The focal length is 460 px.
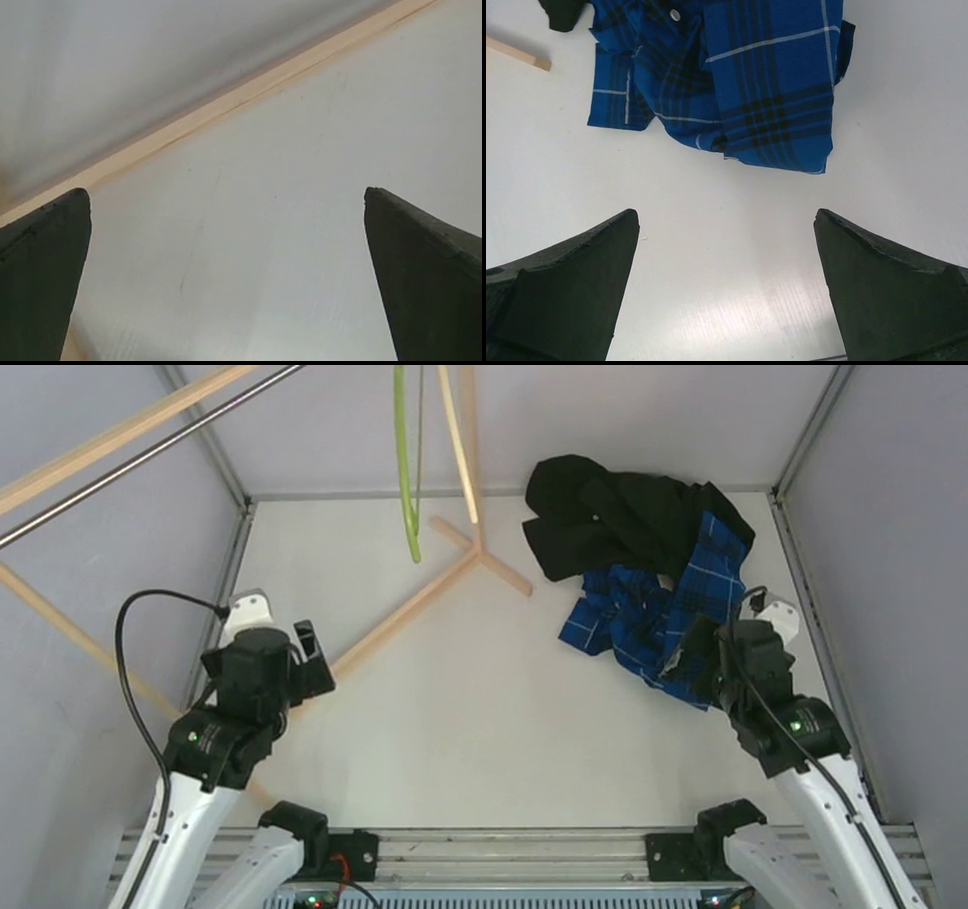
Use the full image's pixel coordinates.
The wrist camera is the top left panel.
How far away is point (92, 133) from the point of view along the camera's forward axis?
351 mm

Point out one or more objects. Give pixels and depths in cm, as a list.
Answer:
- wooden bar [173,131]: 32.6 cm

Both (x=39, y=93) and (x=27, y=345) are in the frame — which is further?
(x=39, y=93)

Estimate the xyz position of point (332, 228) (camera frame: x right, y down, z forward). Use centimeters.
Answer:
(6.9, 3.6, 35.4)

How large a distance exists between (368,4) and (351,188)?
0.485ft

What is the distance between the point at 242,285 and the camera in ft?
1.153

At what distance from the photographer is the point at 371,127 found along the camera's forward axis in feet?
1.173

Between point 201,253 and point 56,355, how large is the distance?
228 mm

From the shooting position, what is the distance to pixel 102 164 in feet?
1.080

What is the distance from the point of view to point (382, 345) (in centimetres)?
35.3

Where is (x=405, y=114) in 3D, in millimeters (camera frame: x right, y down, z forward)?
(128, -52, 359)

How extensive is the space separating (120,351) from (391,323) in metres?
0.266

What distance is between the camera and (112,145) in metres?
0.351

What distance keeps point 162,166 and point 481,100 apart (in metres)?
0.254

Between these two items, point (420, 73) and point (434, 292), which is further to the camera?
point (420, 73)

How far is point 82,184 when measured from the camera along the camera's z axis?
34.0cm

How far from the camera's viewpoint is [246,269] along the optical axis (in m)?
0.352
